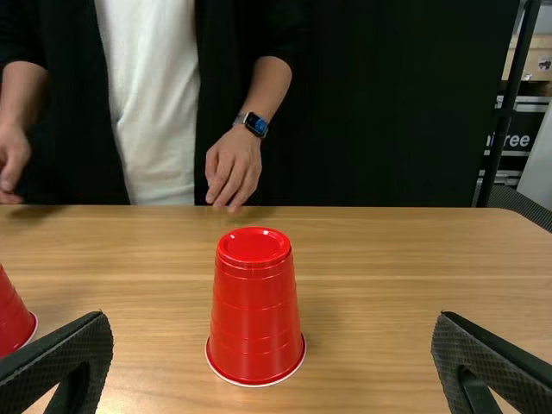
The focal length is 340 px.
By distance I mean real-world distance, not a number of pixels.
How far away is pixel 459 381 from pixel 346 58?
0.714 metres

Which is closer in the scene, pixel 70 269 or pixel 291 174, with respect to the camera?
pixel 70 269

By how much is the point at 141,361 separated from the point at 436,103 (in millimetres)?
738

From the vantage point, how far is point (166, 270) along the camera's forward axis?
446 mm

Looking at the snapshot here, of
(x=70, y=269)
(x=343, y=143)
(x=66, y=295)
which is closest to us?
(x=66, y=295)

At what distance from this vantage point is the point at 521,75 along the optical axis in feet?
2.612

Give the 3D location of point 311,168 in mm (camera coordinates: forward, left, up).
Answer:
(773, -95, 92)

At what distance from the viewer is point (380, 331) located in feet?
1.131

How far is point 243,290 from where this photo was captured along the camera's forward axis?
26.8 cm

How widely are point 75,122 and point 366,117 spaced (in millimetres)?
587

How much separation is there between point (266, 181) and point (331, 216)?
208 mm

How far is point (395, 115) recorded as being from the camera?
732mm

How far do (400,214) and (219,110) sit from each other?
0.383 meters

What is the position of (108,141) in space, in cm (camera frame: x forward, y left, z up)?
(63.1, 30.7, 12.6)

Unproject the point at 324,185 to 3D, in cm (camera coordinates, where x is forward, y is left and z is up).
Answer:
(79.0, -12.7, 5.5)

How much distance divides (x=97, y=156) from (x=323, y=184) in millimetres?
481

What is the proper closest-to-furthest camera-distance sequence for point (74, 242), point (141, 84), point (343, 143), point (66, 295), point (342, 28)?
point (66, 295), point (74, 242), point (141, 84), point (342, 28), point (343, 143)

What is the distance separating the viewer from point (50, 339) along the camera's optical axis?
7.4 cm

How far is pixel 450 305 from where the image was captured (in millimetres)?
383

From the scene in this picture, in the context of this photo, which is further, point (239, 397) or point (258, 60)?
point (258, 60)

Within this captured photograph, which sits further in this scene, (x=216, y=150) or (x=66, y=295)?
(x=216, y=150)

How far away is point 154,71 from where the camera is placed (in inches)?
22.87

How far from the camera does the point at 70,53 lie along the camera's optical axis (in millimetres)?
572
